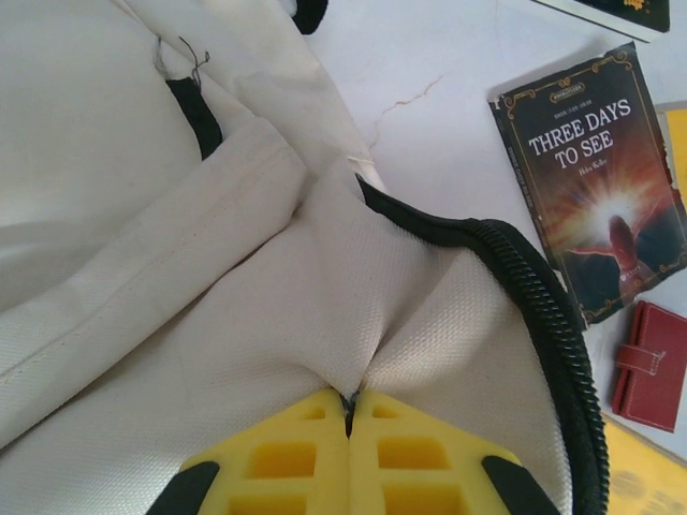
(1) Estimate the extra distance from the camera to the surface at <556, 421> compared with the surface at <322, 474>. Answer in cm.
Solution: 2.3
(2) Estimate the extra distance from the camera to the surface at <313, 69> compared with the surface at <106, 330>. Answer in cm.
Solution: 4.8
(3) Estimate the extra distance from the camera to the surface at <224, 81> compared with the surface at <296, 440>. Answer in cm.
Solution: 17.4
(4) Estimate the extra distance from the camera to the surface at <659, 141> compared with the black zipper at pixel <558, 322>. Answer in cm.
Solution: 29.1
(5) Distance from the black zipper at pixel <558, 322> to the surface at <322, 474>, in cm?
Solution: 5.5
